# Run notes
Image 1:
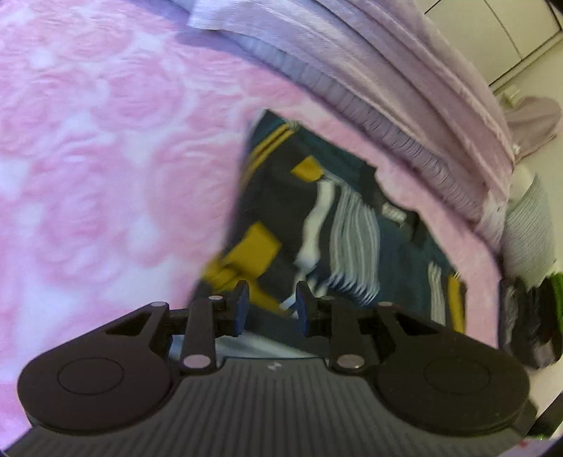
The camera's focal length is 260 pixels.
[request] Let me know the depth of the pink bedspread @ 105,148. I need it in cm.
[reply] Estimated at 19.9 centimetres.
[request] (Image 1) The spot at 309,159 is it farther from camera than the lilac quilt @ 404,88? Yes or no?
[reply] No.
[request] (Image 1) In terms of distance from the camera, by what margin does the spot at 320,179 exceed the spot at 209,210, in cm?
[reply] Roughly 6.4 centimetres.
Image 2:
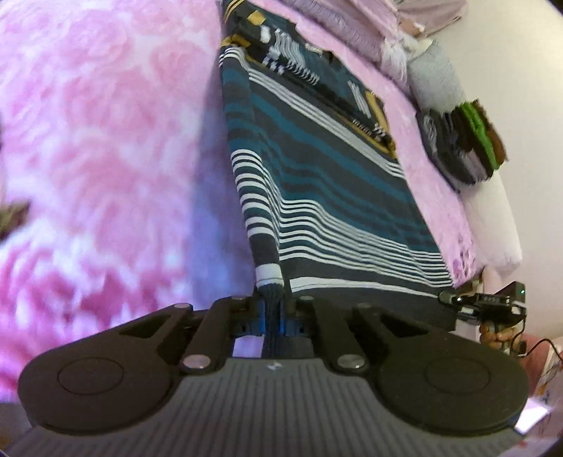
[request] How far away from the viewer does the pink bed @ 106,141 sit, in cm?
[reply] The depth is 17.8 centimetres.
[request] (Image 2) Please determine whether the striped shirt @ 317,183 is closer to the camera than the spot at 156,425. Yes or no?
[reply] No.
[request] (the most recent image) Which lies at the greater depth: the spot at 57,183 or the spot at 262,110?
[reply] The spot at 262,110, it's more distant.
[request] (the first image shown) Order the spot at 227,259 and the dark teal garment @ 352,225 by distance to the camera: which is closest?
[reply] It looks like the spot at 227,259 is nearer.
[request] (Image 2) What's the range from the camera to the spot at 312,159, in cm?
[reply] The camera is 33.0 centimetres from the spot at 312,159.
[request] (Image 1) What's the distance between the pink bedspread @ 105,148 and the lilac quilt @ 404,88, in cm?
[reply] Around 43.9 centimetres.
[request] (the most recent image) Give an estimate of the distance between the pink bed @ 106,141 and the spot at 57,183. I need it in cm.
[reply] About 5.7 centimetres.
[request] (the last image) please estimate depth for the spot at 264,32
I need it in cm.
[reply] Estimated at 34.0 centimetres.
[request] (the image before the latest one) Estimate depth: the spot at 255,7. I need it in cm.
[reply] The depth is 27.8 centimetres.
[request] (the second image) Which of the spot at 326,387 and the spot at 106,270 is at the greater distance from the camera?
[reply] That would be the spot at 106,270.
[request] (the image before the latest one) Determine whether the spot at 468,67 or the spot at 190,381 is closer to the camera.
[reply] The spot at 190,381 is in front.
